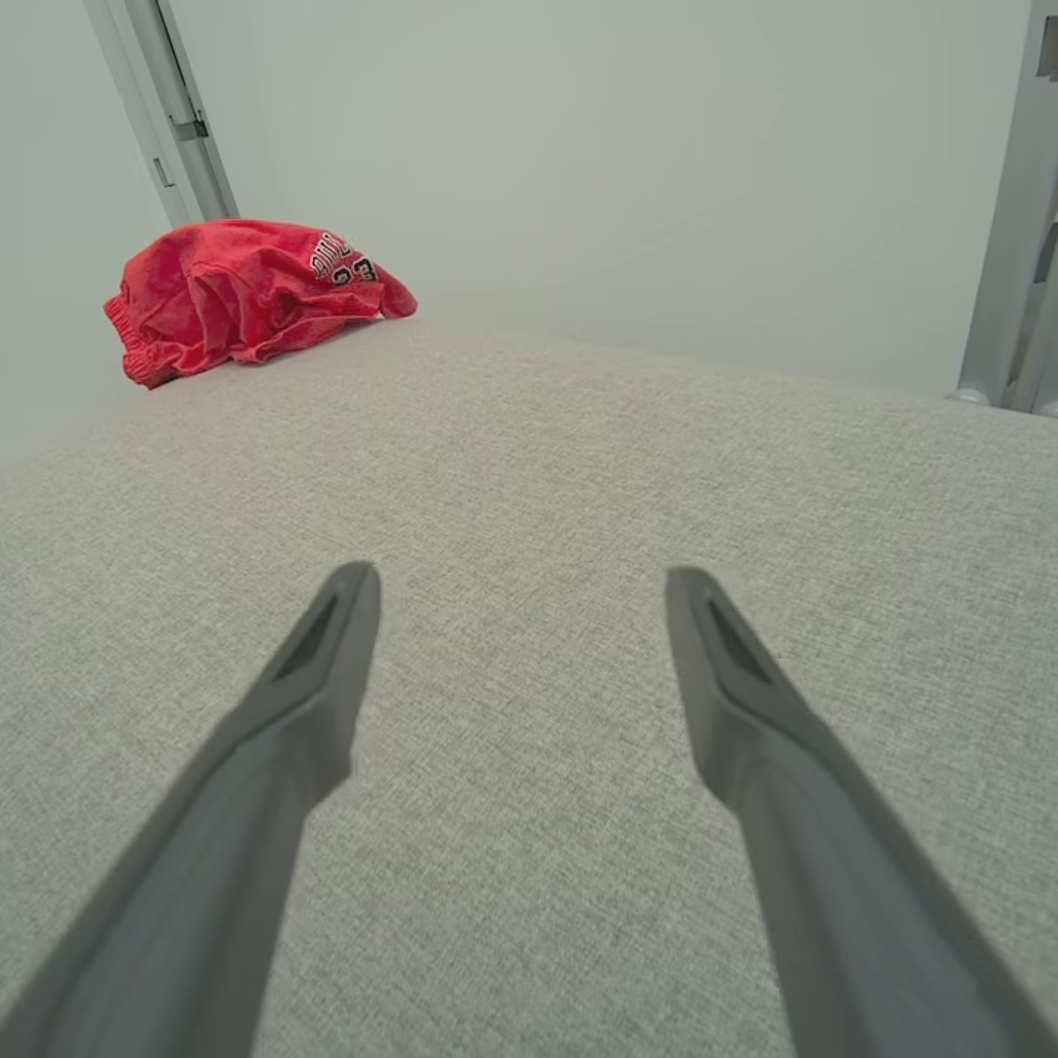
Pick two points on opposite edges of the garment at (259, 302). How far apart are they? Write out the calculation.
Actual size: about 10.4 cm
Edges: (232, 219), (276, 354)
Apparent size = sqrt((276 - 232)^2 + (354 - 219)^2) = 142 px
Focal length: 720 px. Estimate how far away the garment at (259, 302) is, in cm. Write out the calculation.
Distance from the camera = focal length * actual size / apparent size = 720 * 10.4 / 142 = 52.7 cm
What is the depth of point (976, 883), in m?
0.16
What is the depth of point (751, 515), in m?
0.28
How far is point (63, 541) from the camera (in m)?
0.37
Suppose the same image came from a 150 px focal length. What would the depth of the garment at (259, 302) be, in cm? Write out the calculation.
Distance from the camera = focal length * actual size / apparent size = 150 * 10.4 / 142 = 11.0 cm
